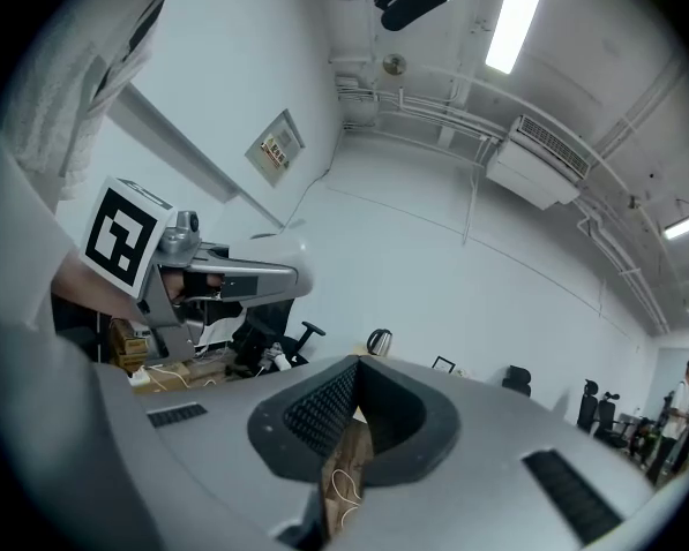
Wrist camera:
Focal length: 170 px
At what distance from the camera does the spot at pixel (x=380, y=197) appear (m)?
~1.77 meters.
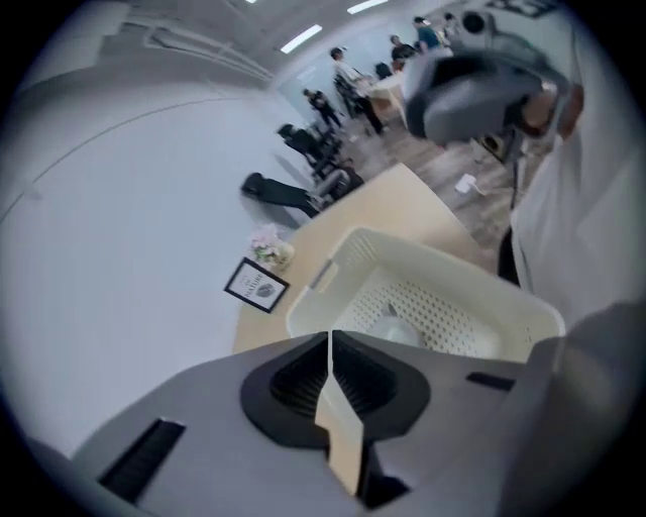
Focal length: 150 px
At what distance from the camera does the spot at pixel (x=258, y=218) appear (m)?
~1.21 meters.
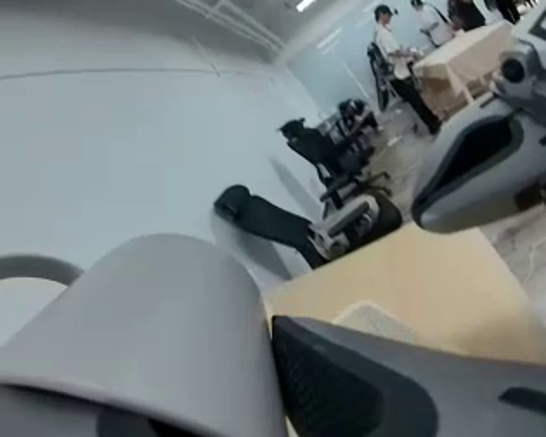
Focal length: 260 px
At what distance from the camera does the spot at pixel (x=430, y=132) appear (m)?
~2.95 meters.
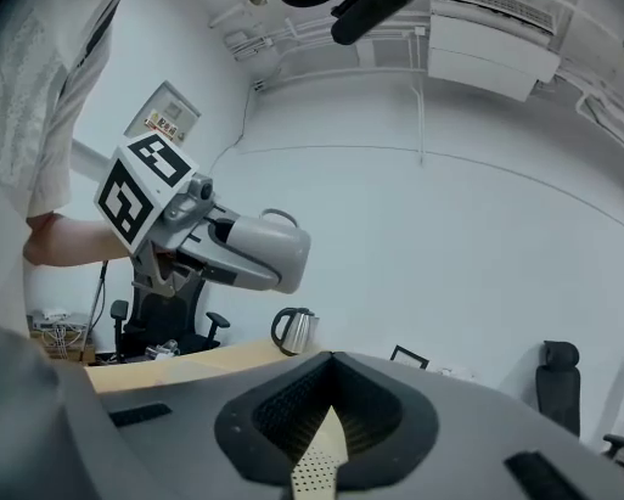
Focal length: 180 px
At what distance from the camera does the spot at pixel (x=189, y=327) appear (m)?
~1.16 meters.
